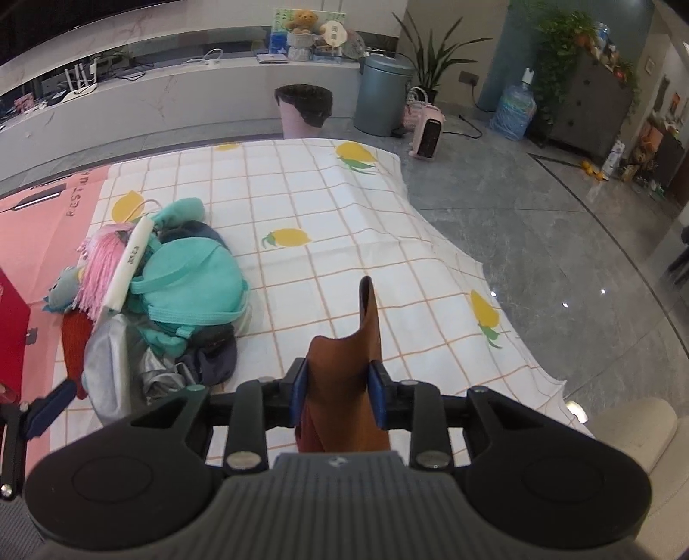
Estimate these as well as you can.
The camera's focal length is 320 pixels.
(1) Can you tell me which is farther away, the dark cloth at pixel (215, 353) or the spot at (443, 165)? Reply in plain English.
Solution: Comparing the spot at (443, 165) and the dark cloth at pixel (215, 353), the more distant object is the spot at (443, 165).
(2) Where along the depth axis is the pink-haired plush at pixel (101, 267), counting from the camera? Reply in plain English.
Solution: From the lens, the pink-haired plush at pixel (101, 267) is about 0.213 m away.
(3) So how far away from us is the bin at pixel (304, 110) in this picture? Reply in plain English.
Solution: The camera is separated from the bin at pixel (304, 110) by 1.129 m.
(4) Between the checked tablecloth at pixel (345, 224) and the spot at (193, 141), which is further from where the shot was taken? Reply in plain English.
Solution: Of the spot at (193, 141) and the checked tablecloth at pixel (345, 224), the one sitting further away is the spot at (193, 141).
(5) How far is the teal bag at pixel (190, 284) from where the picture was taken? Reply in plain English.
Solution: From the lens, the teal bag at pixel (190, 284) is about 0.233 m away.
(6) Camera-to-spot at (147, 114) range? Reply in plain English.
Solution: The spot at (147, 114) lies at roughly 1.179 m from the camera.
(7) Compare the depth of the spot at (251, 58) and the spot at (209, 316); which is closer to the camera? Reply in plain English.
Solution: Comparing the spot at (251, 58) with the spot at (209, 316), the nearer to the camera is the spot at (209, 316).
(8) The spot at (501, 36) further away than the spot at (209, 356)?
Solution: yep
